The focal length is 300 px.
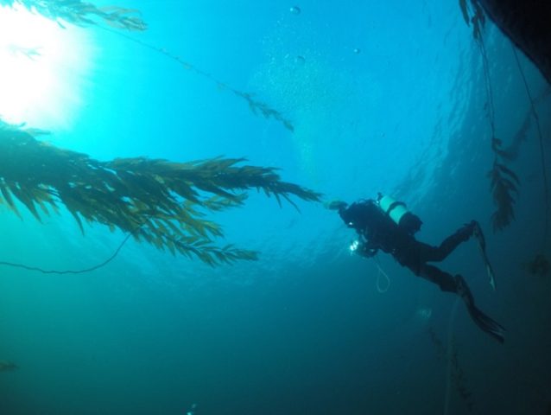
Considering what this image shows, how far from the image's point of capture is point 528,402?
14.2m

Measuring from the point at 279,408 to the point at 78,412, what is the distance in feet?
80.2

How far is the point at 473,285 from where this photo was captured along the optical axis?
2652cm

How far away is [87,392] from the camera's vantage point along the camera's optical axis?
38.9 metres

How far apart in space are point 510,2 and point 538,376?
68.3 ft

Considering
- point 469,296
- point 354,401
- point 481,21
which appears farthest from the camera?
point 354,401

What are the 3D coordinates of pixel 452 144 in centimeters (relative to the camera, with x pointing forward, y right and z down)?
(2125, 1250, -443)

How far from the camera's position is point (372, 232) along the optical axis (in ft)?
20.0

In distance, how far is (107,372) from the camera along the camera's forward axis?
41.1m

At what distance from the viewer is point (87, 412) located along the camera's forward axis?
3538 cm

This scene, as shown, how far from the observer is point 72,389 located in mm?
38938

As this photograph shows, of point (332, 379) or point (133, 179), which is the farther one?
point (332, 379)

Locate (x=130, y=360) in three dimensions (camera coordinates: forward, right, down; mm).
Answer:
(42625, -20543, 21769)

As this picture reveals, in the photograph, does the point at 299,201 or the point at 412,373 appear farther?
the point at 412,373

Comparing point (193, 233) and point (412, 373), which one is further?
point (412, 373)

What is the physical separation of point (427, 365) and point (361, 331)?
8662 millimetres

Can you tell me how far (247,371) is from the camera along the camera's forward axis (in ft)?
127

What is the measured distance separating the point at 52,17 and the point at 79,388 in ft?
162

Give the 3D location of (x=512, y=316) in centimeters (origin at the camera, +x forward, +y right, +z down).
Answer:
(2019, 1594, 729)

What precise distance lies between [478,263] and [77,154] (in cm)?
3138

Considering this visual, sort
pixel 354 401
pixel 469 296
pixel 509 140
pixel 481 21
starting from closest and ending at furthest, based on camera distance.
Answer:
1. pixel 481 21
2. pixel 469 296
3. pixel 509 140
4. pixel 354 401

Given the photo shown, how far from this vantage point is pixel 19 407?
3253 centimetres

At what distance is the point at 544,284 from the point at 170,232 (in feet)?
74.5
